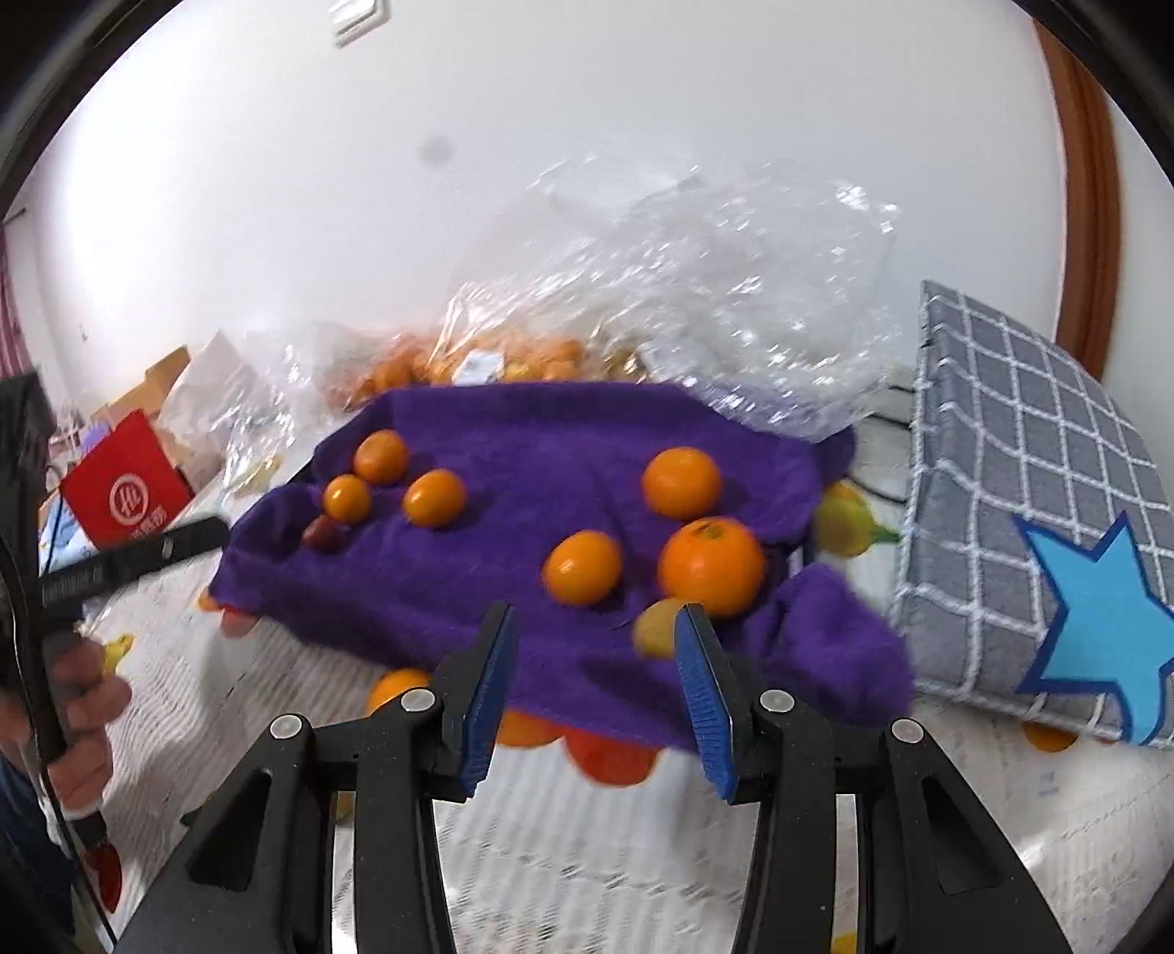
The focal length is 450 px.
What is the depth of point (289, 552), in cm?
25.5
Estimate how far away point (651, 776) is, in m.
0.141
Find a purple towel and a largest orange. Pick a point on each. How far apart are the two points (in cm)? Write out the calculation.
Purple towel: at (548, 461), depth: about 29.7 cm
Largest orange: at (711, 564), depth: about 17.0 cm
Difference across the image: about 9.1 cm
Depth difference = 29.7 - 17.0 = 12.7 cm
Total distance = sqrt(difference across the image^2 + depth difference^2) = sqrt(9.1^2 + 12.7^2) = 15.6 cm
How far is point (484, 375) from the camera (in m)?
0.391
